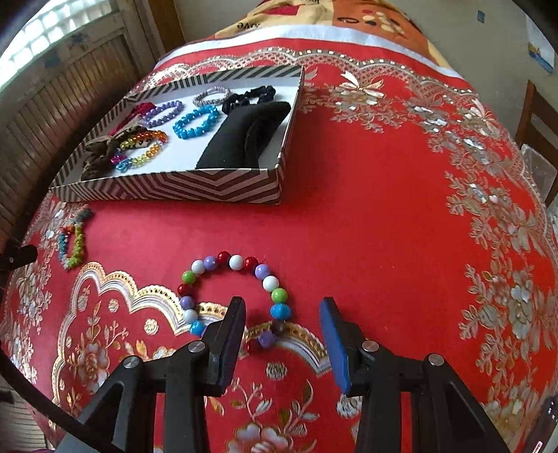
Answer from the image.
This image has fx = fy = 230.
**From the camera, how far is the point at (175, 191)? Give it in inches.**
6.5

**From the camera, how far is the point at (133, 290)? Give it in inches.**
5.5

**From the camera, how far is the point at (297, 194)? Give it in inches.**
6.7

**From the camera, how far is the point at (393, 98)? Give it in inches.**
10.2

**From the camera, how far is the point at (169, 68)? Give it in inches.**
14.4

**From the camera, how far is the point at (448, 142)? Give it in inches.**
8.0

